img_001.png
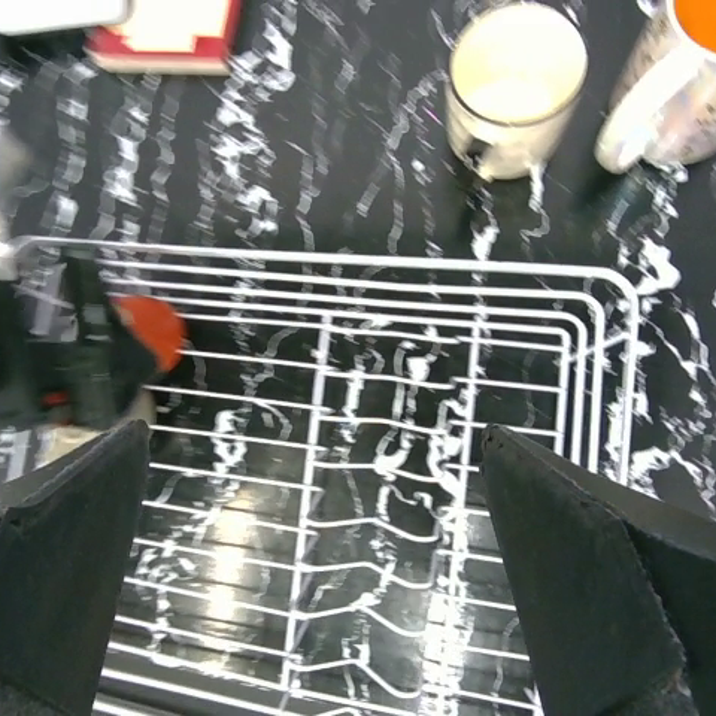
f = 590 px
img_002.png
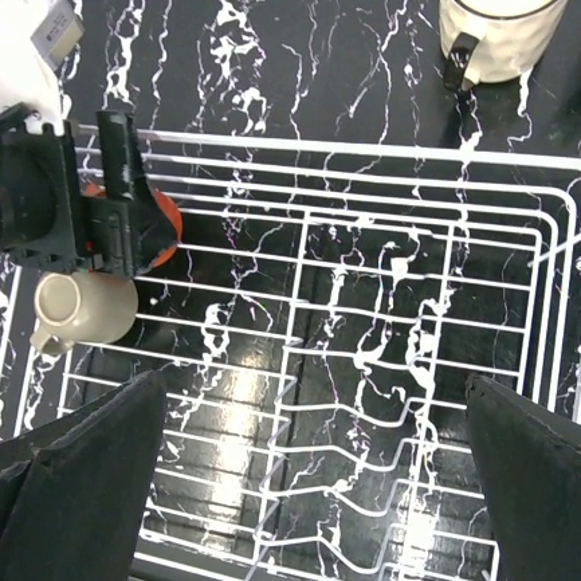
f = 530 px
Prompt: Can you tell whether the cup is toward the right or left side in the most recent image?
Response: left

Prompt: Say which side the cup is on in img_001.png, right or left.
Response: right

